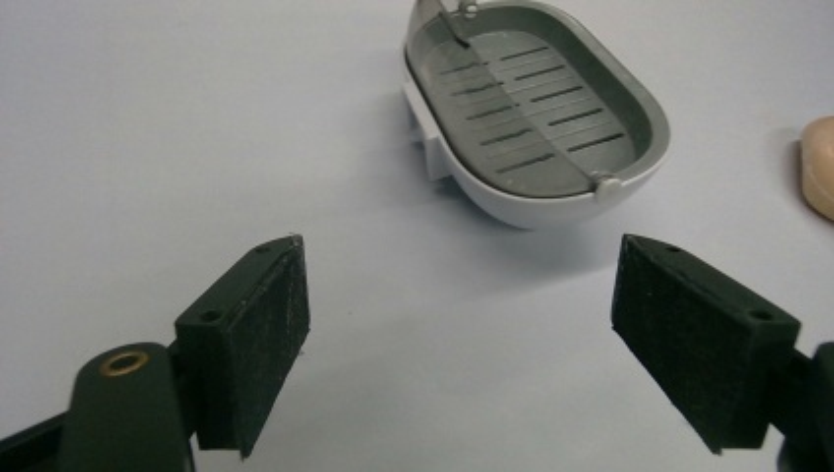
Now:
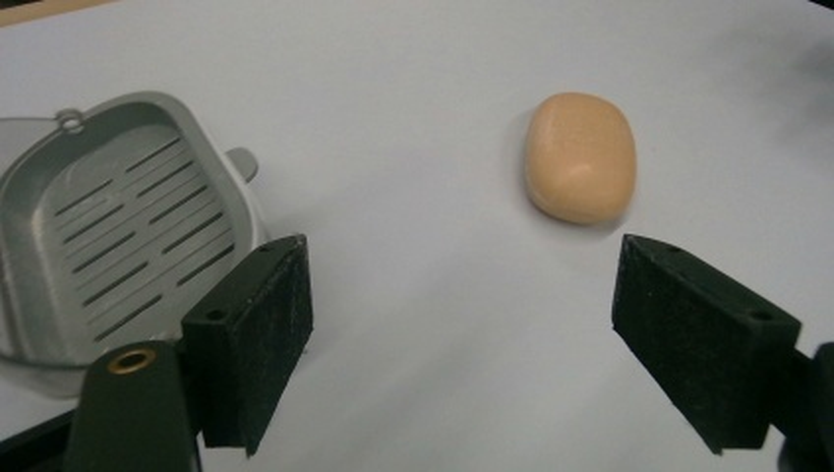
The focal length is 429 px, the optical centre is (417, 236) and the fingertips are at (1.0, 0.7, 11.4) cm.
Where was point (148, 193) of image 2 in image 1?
[525, 79]
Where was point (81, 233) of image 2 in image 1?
[468, 92]
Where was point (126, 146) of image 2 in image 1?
[498, 41]
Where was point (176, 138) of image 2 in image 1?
[544, 46]
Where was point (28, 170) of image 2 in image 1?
[427, 33]
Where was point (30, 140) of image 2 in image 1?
[438, 11]
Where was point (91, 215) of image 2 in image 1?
[474, 82]
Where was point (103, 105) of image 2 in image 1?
[495, 3]
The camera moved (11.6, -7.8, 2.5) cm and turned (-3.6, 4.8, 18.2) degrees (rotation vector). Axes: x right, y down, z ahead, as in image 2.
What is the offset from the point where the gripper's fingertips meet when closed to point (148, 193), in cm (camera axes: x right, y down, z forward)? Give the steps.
In image 1: (525, 79)
Lens distortion: small
Corrected for the turn = (525, 79) rotated by (3.6, -4.8, -18.2) degrees = (431, 29)
Parallax in x = 431 - 148 = 283 px
Pixels from centre = 431 - 417 = 14 px
Depth = (focal length · move right - pixels from centre · move ahead) / parallax = (429 · 11.6 - 14 · 2.5) / 283 = (4976.4 - 35) / 283 = 4941.4 / 283 = 17.5 cm
Right of the camera = (x - centre x) · depth / focal length = (148 - 417) · 17.5 / 429 = -11.0 cm
Down from the camera = (y - centre y) · depth / focal length = (193 - 236) · 17.5 / 429 = -1.8 cm
From the fingertips = (right, down, depth) - fingertips = (-11.0, -1.8, 17.5) - (1.0, 0.7, 11.4) = (-12.0, -2.5, 6.1) cm
Between the fingers? no
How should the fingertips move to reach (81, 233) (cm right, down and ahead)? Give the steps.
In image 1: (468, 92)
Lens distortion: small
Corrected for the turn = (468, 92) rotated by (3.6, -4.8, -18.2) degrees = (380, 59)
Parallax in x = 380 - 81 = 299 px
Pixels from centre = 380 - 417 = -37 px
Depth = (focal length · move right - pixels from centre · move ahead) / parallax = (429 · 11.6 - (-37) · 2.5) / 299 = (4976.4 - (-92.5)) / 299 = 5068.9 / 299 = 17.0 cm
Right of the camera ≈ -13.5 cm
Down from the camera ≈ -0.1 cm
From the fingertips = (right, down, depth) - fingertips = (-13.5, -0.1, 17.0) - (1.0, 0.7, 11.4) = (-14.5, -0.8, 5.6) cm
Between the fingers? no
